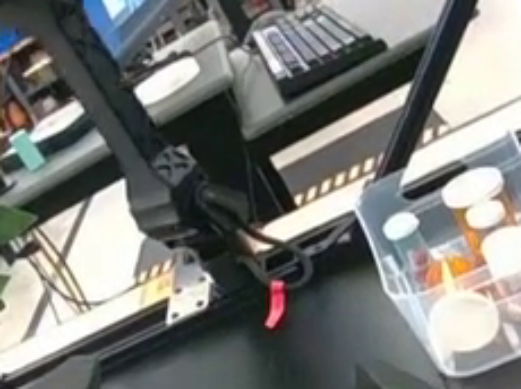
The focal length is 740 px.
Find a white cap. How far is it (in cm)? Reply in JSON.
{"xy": [476, 186], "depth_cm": 56.2}
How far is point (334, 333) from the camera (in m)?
0.645
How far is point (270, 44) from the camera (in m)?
1.301
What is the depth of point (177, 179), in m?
0.697
